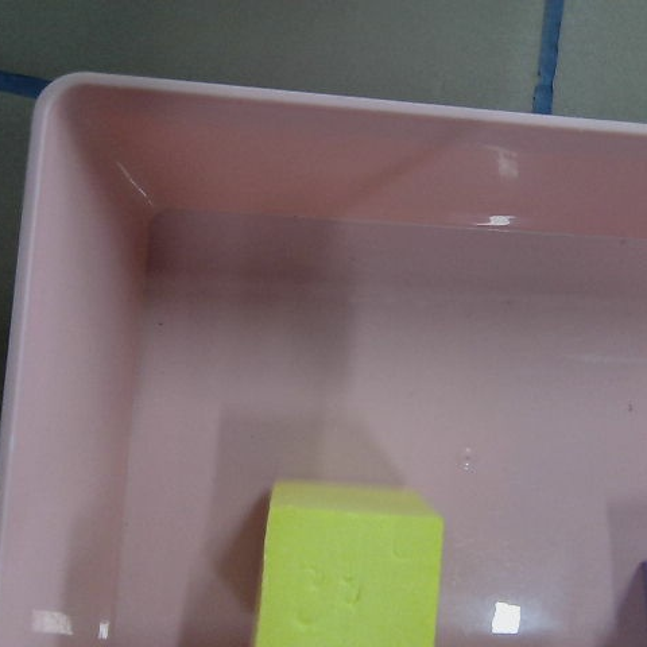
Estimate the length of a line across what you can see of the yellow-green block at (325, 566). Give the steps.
Physical size ≈ 6.1 cm
Edges: (264, 562), (439, 576)
Size in the image = √((439 − 264)² + (576 − 562)²) = 176 px
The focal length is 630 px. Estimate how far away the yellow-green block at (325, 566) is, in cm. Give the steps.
Depth = focal length × physical size ÷ size in the image = 630 × 6.1 ÷ 176 = 21.8 cm
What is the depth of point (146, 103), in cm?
20.5
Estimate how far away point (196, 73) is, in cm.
30.3
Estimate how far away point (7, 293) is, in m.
0.28
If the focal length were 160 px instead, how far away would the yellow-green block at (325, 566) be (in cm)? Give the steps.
Depth = focal length × physical size ÷ size in the image = 160 × 6.1 ÷ 176 = 5.5 cm
